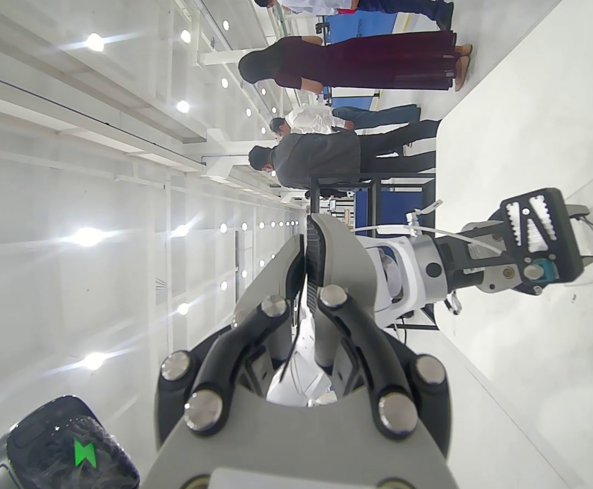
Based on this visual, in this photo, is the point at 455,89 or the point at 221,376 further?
the point at 455,89

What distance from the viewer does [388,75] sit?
1.760 m

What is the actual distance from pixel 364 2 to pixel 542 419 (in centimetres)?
263.6

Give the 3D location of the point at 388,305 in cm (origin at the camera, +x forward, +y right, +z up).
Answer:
(28.3, 10.2, -6.6)

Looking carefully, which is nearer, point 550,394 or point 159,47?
point 550,394

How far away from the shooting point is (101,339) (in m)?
2.968

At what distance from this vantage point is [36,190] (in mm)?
2345

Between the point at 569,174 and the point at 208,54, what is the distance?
492.9cm

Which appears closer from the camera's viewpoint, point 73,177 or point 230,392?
point 230,392

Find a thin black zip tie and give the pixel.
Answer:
(289, 355)

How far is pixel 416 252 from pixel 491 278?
3.03 inches

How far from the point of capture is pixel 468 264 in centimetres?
25.0

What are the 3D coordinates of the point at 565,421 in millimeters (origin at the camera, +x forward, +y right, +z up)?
(306, 339, -224)

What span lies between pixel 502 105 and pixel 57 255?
11.425 ft

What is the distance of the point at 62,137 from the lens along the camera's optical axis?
2.509 meters

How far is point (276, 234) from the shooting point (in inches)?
250.61

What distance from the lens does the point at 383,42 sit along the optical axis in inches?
66.33

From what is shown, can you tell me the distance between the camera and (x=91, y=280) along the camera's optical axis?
2.852 meters
